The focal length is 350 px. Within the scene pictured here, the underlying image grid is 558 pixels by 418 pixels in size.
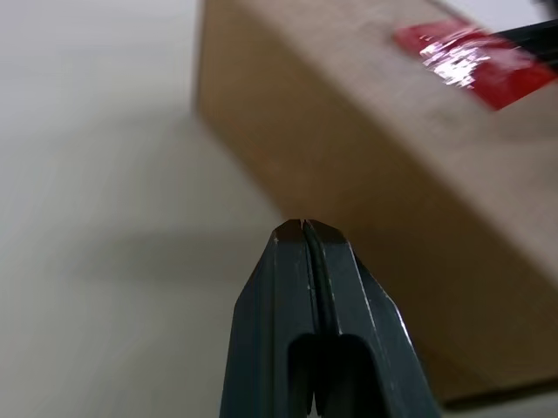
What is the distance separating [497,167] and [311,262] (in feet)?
0.154

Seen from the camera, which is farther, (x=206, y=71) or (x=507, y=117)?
(x=206, y=71)

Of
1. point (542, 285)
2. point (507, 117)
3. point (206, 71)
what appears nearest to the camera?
point (542, 285)

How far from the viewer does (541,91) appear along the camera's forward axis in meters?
0.104

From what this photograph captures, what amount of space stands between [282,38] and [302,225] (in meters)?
0.048

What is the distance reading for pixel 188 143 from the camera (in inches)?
5.00

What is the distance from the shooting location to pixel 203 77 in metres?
0.130

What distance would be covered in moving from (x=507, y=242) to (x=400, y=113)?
3.6 cm

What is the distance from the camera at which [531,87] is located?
0.340 ft

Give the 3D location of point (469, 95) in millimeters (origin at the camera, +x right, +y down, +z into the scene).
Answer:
(53, -31, 93)

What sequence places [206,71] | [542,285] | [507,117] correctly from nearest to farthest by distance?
[542,285]
[507,117]
[206,71]

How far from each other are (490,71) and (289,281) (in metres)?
0.094

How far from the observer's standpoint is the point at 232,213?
112mm

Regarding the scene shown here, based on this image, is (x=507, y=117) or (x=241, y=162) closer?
(x=507, y=117)

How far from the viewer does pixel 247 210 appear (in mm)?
114

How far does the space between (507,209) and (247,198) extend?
0.075 meters

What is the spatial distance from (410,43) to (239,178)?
0.070 metres

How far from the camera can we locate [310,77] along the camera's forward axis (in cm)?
8.2

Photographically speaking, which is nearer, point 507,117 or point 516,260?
point 516,260

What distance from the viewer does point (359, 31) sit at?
0.329 ft

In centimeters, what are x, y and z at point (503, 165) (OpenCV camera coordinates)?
(5.0, -1.0, 7.6)

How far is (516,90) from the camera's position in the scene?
0.330 ft

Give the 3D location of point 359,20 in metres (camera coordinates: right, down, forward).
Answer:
(0.025, -0.059, 0.105)
